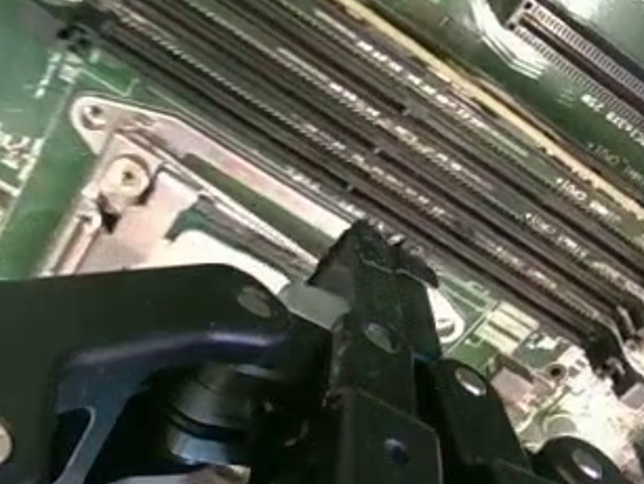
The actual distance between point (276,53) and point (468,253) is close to 2.4 inches.
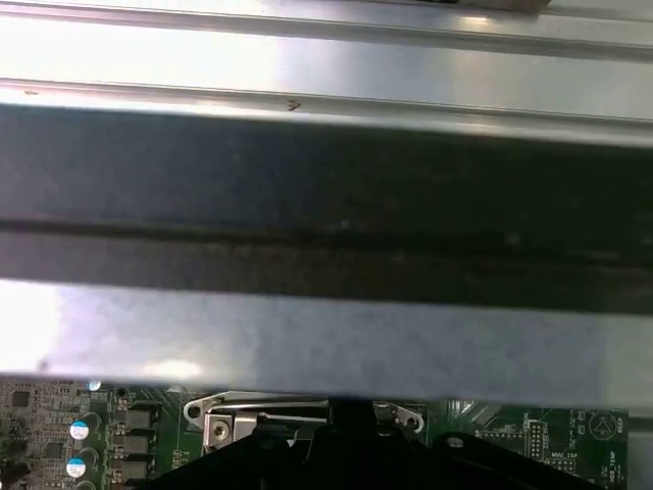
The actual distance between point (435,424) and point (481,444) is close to 2.9 inches.
